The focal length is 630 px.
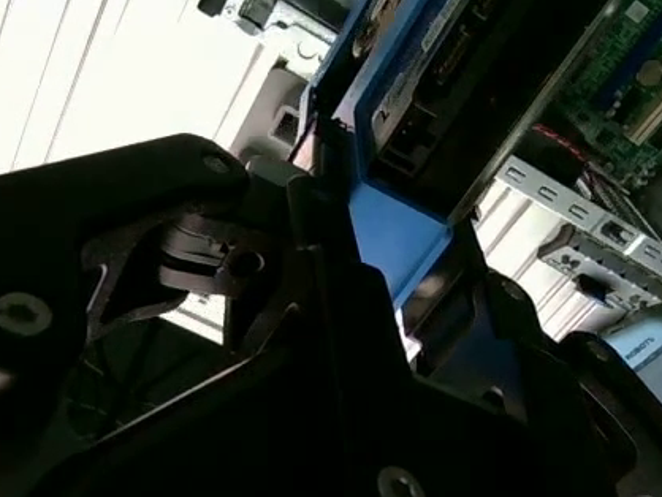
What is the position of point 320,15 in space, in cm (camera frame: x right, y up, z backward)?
(-0.5, 11.6, -30.7)

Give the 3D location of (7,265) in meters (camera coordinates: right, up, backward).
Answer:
(-0.037, -0.002, -0.071)

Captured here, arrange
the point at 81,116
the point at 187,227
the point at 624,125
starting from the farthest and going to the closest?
the point at 81,116 > the point at 624,125 > the point at 187,227

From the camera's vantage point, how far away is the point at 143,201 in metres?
0.091

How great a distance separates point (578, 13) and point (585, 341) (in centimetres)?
6.4

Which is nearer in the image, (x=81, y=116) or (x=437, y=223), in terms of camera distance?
(x=437, y=223)

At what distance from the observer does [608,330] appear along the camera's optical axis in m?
0.586

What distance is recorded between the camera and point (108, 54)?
48.6 cm

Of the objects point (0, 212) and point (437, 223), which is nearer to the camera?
point (0, 212)

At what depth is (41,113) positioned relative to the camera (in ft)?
1.685

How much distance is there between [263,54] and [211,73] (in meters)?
0.045

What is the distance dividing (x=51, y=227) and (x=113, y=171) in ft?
0.055

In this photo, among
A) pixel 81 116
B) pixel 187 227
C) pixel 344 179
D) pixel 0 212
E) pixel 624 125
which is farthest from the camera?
pixel 81 116

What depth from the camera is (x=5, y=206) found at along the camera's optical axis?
79mm

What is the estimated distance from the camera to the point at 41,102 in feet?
1.669

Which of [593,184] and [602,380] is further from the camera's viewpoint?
[593,184]

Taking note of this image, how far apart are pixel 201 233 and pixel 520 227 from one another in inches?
19.02

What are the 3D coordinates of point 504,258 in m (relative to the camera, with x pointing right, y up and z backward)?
(0.157, -0.009, -0.565)

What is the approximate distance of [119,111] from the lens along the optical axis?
0.510 metres

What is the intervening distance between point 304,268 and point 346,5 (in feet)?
0.820

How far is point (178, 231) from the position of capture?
0.339 ft

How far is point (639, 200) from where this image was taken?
505 mm

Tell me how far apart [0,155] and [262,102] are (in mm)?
234
